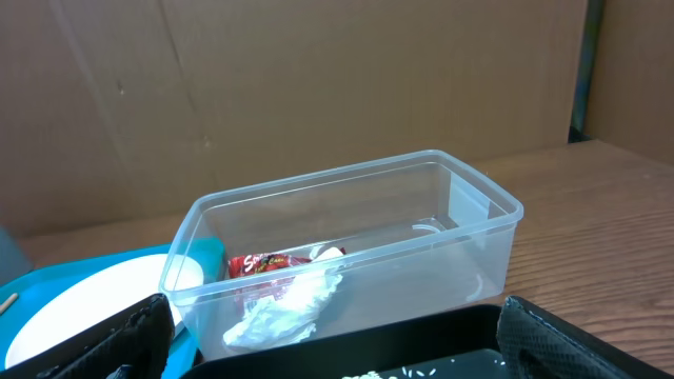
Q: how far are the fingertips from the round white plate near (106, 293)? Close to 43.2 cm.
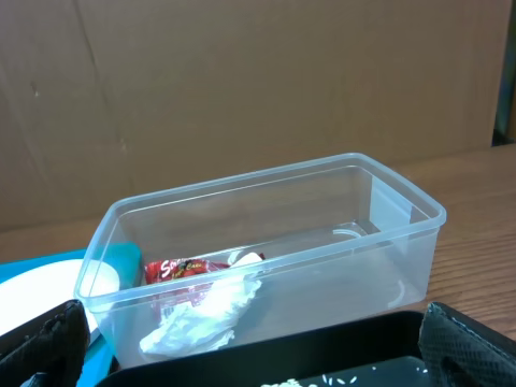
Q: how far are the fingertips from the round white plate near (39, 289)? Close to 42.5 cm.
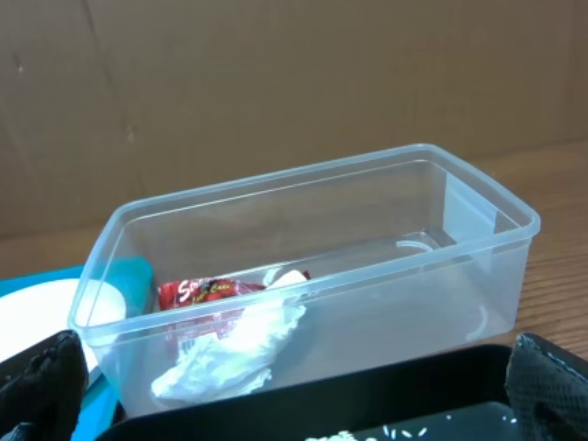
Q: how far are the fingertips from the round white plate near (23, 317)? Close to 42.5 cm.
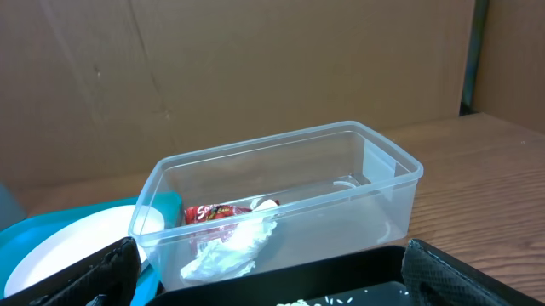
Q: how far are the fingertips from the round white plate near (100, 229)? Close to 42.5 cm.
